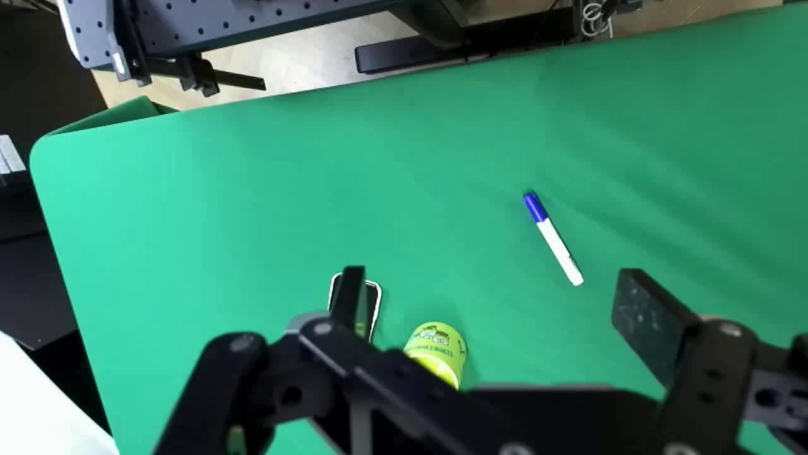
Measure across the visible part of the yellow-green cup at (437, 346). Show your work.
True span ≈ 7.9 cm
Opposite edges: (414, 331), (464, 365)
Span in pixels = sqrt((464 - 414)^2 + (365 - 331)^2) = 60 px
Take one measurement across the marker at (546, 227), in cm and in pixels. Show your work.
True span ≈ 13.4 cm
Opposite edges: (526, 192), (579, 284)
Span in pixels = sqrt((579 - 526)^2 + (284 - 192)^2) = 106 px
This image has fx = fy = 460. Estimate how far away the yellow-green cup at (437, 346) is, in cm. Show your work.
Depth = focal length * true span / span in pixels = 460 * 7.9 / 60 = 60.6 cm
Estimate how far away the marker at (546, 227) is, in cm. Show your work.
Depth = focal length * true span / span in pixels = 460 * 13.4 / 106 = 58.2 cm
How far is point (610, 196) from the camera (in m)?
0.558
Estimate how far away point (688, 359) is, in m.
0.097
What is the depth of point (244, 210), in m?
0.680
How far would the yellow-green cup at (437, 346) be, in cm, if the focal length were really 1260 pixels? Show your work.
Depth = focal length * true span / span in pixels = 1260 * 7.9 / 60 = 165.9 cm
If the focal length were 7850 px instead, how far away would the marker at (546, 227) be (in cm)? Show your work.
Depth = focal length * true span / span in pixels = 7850 * 13.4 / 106 = 992.4 cm
